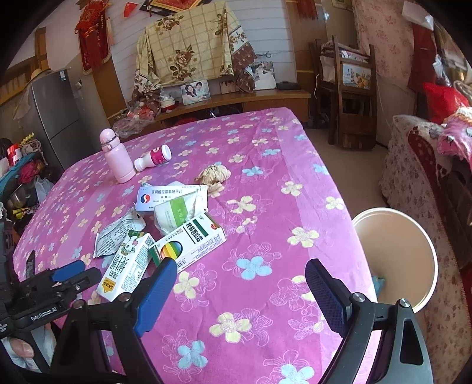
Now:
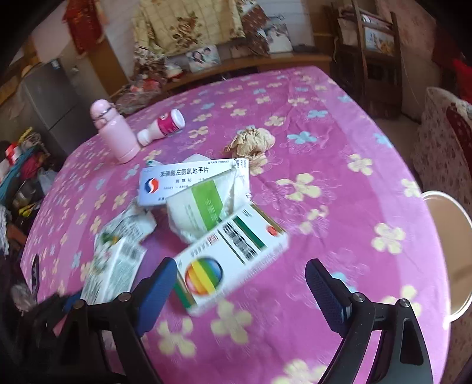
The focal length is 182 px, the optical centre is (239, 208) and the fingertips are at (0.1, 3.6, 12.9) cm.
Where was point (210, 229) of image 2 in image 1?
[178, 226]
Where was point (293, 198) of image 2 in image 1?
[235, 212]
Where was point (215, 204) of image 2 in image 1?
[183, 211]
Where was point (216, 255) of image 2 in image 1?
[180, 240]
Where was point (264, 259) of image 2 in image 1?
[208, 244]
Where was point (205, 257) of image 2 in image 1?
[173, 240]
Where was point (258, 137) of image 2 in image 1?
[217, 171]
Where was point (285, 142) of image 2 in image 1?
[239, 175]
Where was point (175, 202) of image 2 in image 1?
[159, 209]
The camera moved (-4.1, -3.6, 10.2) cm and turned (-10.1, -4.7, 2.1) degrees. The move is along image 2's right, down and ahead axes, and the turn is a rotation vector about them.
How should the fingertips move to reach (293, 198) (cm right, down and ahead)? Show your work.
Same point in image 1: (235, 212)
Lens distortion: small
With the camera's turn undone = (235, 212) rotated by (10.1, 4.7, -2.1) degrees = (250, 180)
Parallax in x = 250 - 293 = -43 px
Pixels from centre = 250 - 239 = 11 px
Depth = (focal length * move right - pixels from centre * move ahead) / parallax = (182 * (-4.1) - 11 * 10.2) / (-43) = (-746.2 - 112.2) / (-43) = -858.4 / (-43) = 20.0 cm
Right of the camera: about 6.2 cm
Down from the camera: about -1.1 cm
From the fingertips = (right, down, depth) - fingertips = (6.2, -1.1, 20.0) - (0.1, 3.6, 12.9) = (6.1, -4.7, 7.1) cm
Between the fingers? no
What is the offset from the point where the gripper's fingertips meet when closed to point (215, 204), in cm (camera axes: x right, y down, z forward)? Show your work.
Same point in image 1: (183, 211)
Lens distortion: small
With the camera's turn undone = (183, 211) rotated by (10.1, 4.7, -2.1) degrees = (198, 181)
Parallax in y = 181 - 204 = -23 px
Pixels from centre = 181 - 208 = -27 px
Depth = (focal length * move down - pixels from centre * move ahead) / parallax = (182 * (-3.6) - (-27) * 10.2) / (-23) = (-655.2 - (-275.4)) / (-23) = -379.8 / (-23) = 16.5 cm
Right of the camera = (x - centre x) * depth / focal length = (215 - 239) * 16.5 / 182 = -2.2 cm
Down from the camera = (y - centre y) * depth / focal length = (204 - 208) * 16.5 / 182 = -0.4 cm
From the fingertips = (right, down, depth) - fingertips = (-2.2, -0.4, 16.5) - (0.1, 3.6, 12.9) = (-2.3, -4.0, 3.6) cm
Between the fingers? no
